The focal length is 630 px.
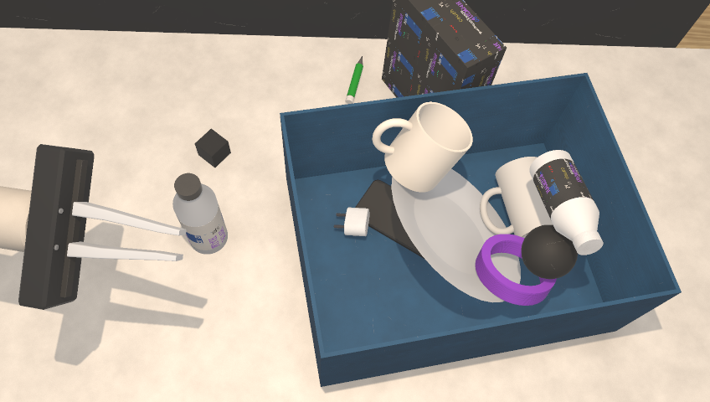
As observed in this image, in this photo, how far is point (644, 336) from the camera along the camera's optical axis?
0.84 meters

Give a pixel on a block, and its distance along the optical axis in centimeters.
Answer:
(213, 147), 89.5 centimeters

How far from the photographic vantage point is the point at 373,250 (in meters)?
0.87

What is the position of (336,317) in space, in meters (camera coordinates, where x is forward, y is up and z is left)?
(0.828, -0.154, 0.024)

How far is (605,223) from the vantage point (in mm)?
818

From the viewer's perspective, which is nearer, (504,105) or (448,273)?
(448,273)

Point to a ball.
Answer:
(548, 253)

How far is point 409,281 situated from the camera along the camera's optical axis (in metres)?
0.85

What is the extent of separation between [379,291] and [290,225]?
15.6 cm

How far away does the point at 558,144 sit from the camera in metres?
0.92

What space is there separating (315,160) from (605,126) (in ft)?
1.25

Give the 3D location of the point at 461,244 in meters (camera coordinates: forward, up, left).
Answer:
(0.824, -0.056, -0.140)

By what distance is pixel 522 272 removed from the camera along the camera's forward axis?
34.20 inches

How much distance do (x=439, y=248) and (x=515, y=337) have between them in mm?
139

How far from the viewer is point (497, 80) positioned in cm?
101.4

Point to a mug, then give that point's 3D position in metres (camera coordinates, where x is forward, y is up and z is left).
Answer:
[419, 151], at (0.748, 0.059, -0.077)

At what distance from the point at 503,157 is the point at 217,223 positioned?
1.428ft

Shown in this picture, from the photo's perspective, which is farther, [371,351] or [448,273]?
[448,273]

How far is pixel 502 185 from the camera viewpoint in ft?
2.89
